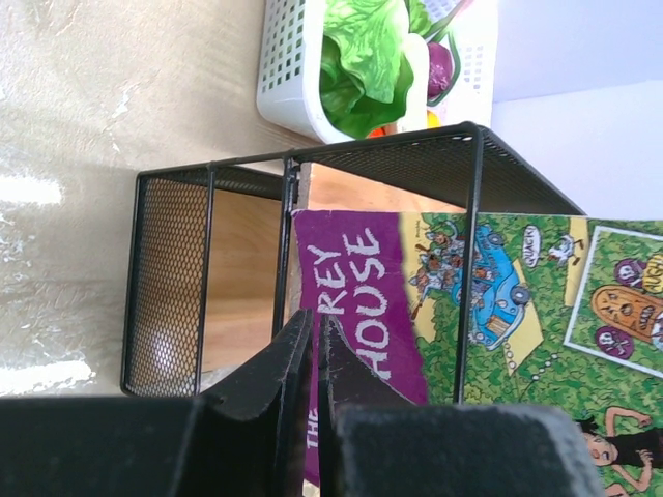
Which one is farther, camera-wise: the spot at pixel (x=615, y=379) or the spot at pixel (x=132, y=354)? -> I think the spot at pixel (x=132, y=354).
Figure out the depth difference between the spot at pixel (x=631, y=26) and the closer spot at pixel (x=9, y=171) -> 31.2 centimeters, approximately.
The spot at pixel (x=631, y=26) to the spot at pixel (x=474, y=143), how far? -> My estimate is 60.3 centimeters.
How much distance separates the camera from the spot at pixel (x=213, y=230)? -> Close to 32.9 centimeters.
